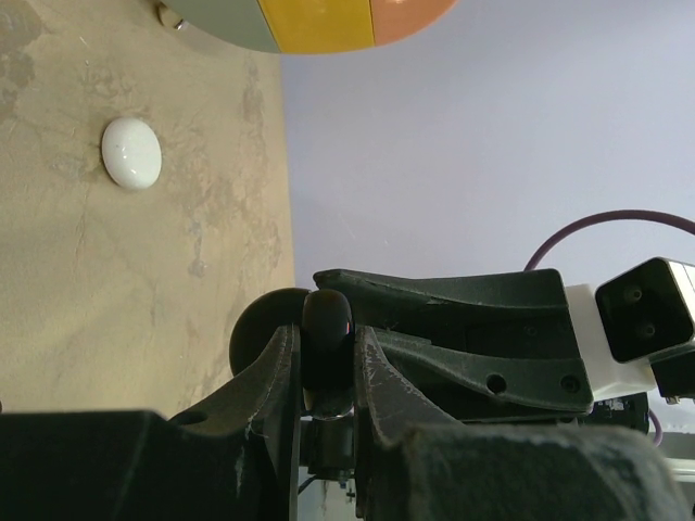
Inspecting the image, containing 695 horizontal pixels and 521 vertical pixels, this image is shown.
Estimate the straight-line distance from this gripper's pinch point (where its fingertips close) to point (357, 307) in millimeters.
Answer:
37

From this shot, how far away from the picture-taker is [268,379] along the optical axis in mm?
93

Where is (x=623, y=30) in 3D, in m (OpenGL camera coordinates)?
(0.413, 0.355, -0.636)

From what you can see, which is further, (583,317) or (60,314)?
(60,314)

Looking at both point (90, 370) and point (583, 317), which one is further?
point (90, 370)

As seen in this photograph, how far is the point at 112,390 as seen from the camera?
0.966ft

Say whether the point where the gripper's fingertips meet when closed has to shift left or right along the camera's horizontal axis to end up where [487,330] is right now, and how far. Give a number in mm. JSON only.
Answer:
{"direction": "right", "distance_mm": 74}

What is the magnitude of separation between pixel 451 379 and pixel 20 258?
22.7 centimetres

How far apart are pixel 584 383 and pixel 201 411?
0.543 ft

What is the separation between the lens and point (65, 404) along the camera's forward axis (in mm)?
252

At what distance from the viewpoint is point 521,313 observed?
19.9 cm

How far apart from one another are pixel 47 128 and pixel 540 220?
0.71 metres

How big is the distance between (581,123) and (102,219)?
0.70 metres

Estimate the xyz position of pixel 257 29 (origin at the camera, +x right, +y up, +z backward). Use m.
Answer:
(-0.075, 0.184, -0.329)

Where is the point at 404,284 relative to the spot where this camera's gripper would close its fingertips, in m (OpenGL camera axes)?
(0.030, 0.016, -0.031)

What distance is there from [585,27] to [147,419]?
80.4 cm

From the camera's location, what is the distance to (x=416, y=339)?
17.0cm

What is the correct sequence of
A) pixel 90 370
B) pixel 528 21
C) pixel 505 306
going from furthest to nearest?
1. pixel 528 21
2. pixel 90 370
3. pixel 505 306

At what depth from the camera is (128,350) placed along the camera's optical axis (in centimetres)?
31.2

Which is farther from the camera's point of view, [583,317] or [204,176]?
[204,176]

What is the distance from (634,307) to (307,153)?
618 mm

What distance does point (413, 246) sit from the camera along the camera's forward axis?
30.40 inches

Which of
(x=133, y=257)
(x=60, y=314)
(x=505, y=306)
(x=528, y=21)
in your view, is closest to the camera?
(x=505, y=306)

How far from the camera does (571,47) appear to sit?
64.9 cm

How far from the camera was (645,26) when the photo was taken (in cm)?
63.2

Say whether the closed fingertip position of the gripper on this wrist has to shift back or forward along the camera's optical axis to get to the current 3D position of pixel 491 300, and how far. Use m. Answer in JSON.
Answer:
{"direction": "forward", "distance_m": 0.047}

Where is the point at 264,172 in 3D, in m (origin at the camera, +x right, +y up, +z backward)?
(-0.128, 0.134, -0.612)
